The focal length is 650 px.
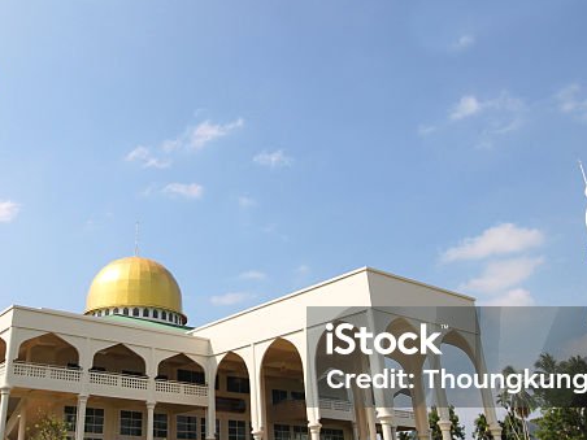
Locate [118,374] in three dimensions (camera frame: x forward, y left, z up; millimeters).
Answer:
(27179, 7618, -6723)

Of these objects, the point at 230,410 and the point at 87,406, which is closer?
the point at 87,406

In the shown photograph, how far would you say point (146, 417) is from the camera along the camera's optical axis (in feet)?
92.3

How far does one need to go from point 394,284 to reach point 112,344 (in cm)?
1162

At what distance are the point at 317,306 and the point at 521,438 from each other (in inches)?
1406

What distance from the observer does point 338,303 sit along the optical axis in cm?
2490

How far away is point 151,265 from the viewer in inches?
1388

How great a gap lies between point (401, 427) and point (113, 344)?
1553cm

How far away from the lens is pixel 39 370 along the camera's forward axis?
79.6 feet

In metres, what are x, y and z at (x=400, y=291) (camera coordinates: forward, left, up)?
(25.55, -3.84, -2.70)

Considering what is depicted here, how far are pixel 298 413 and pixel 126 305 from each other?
1041cm

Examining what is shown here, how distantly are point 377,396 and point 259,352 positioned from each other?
625cm

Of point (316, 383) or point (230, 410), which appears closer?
point (316, 383)

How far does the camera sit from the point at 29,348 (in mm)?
28497

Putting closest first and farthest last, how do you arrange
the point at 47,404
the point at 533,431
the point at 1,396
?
the point at 1,396
the point at 47,404
the point at 533,431

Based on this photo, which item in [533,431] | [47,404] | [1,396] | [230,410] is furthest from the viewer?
[533,431]

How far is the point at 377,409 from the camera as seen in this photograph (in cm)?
2293

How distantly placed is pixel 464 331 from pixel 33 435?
18305mm

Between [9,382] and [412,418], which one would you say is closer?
[9,382]

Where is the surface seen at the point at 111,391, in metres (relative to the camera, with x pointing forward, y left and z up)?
(25.80, 7.56, -7.09)

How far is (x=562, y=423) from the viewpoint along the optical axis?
4740cm

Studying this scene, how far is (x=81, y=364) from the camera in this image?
2503cm

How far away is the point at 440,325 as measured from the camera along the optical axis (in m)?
27.3
